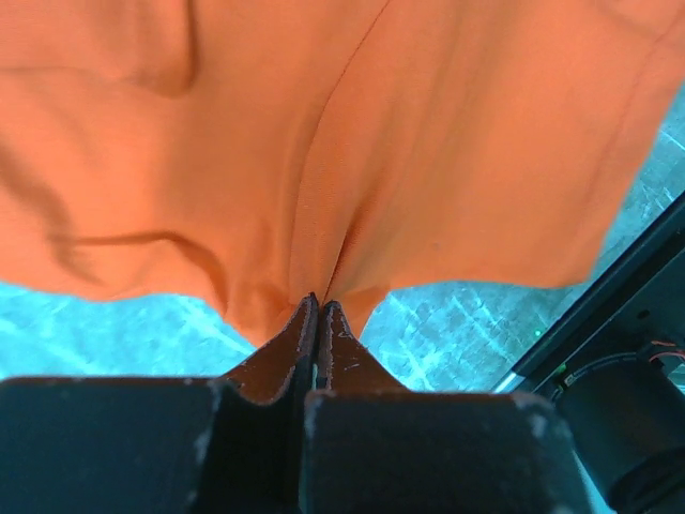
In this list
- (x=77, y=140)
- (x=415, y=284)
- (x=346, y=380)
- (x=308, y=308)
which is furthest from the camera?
(x=415, y=284)

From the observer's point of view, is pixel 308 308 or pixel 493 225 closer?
pixel 308 308

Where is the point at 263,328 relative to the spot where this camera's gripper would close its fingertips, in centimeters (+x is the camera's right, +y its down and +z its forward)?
(-3.0, 1.4, 4.3)

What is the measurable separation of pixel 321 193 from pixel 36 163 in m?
0.109

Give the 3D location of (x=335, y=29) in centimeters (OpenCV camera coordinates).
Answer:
(-0.2, -8.1, 14.6)

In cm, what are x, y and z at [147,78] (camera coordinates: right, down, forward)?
(-6.9, -6.5, 14.9)

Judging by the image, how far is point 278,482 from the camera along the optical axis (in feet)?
0.205

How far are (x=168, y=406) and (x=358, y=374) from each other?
0.177ft

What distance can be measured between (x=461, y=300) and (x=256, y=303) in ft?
0.340

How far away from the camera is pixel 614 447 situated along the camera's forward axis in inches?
7.78

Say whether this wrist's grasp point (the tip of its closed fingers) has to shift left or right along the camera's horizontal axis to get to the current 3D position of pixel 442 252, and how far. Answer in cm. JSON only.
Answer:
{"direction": "right", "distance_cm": 5.3}

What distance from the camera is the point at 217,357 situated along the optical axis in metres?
0.221

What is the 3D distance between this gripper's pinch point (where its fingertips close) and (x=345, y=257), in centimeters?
2.9

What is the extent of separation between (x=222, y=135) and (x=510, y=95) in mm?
113

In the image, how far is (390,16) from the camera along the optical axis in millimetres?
142

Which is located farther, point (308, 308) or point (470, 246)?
point (470, 246)

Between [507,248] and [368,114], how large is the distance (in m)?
0.093

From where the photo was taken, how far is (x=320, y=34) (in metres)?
0.147

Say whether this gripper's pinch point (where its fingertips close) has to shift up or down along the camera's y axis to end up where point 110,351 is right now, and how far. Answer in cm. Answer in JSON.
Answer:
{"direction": "down", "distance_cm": 2.9}

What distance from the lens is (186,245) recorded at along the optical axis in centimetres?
18.3

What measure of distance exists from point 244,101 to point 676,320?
246 mm

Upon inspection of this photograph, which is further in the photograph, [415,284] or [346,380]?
[415,284]

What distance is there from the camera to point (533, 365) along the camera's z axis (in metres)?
0.246

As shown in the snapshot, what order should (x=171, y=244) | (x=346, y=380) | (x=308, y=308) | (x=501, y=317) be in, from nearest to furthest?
1. (x=346, y=380)
2. (x=308, y=308)
3. (x=171, y=244)
4. (x=501, y=317)

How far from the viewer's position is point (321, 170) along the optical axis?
0.165m

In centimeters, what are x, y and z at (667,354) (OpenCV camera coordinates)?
(18.6, 5.4, 23.6)

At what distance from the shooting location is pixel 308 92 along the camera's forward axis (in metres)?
0.157
